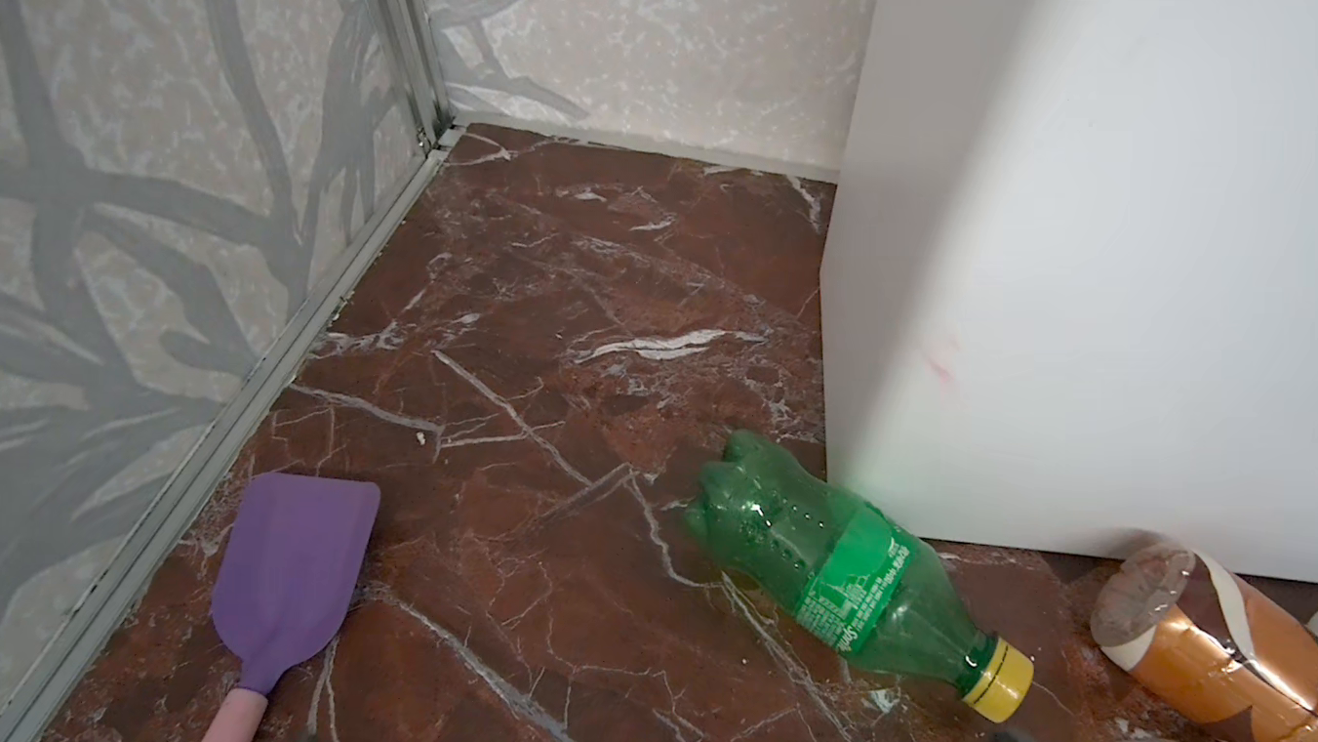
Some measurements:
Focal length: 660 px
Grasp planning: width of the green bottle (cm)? approx. 5.7 cm
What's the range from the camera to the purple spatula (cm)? approx. 33.6 cm
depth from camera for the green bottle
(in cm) approx. 28.4 cm
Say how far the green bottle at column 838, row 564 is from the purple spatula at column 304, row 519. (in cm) approx. 26.4 cm
